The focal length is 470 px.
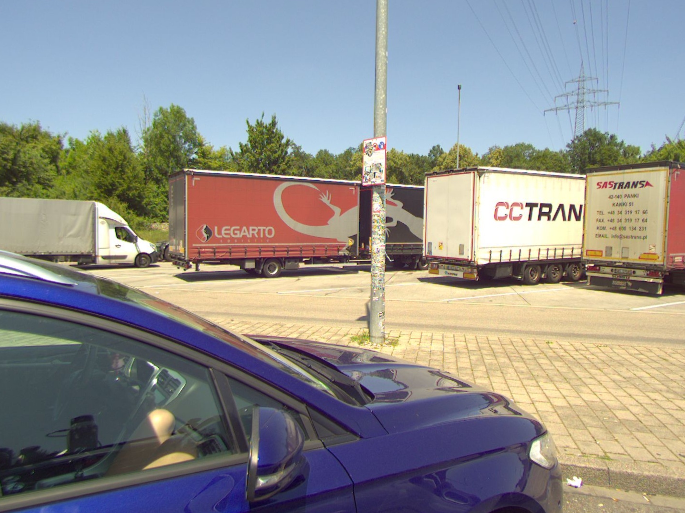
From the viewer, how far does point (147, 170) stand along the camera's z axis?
44465 millimetres

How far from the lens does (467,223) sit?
16.1 meters

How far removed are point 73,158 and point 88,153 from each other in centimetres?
170

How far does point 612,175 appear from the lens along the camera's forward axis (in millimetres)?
15889

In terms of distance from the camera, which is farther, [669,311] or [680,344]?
[669,311]

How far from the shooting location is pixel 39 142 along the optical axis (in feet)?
137

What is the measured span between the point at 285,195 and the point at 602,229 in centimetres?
1147

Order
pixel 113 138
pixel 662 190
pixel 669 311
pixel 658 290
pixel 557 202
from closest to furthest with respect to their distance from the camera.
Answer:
pixel 669 311 → pixel 662 190 → pixel 658 290 → pixel 557 202 → pixel 113 138

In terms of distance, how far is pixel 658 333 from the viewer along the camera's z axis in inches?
332

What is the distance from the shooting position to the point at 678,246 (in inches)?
610

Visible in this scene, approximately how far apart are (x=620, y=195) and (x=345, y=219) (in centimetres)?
1020

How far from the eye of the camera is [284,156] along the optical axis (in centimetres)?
4389

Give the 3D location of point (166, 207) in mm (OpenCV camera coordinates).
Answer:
(-7211, -1916, 18919)

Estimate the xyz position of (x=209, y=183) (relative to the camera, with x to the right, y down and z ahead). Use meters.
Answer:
(-4.98, -2.64, 17.39)

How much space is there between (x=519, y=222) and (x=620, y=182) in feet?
10.7

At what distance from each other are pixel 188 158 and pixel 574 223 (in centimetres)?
3305

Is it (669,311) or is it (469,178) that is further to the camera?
(469,178)

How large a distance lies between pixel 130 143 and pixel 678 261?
43271 millimetres

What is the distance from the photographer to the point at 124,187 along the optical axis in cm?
3583

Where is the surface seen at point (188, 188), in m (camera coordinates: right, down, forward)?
(-5.66, -2.42, 16.95)

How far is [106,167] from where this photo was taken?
3587cm

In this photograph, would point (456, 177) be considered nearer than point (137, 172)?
Yes

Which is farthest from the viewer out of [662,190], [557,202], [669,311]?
[557,202]
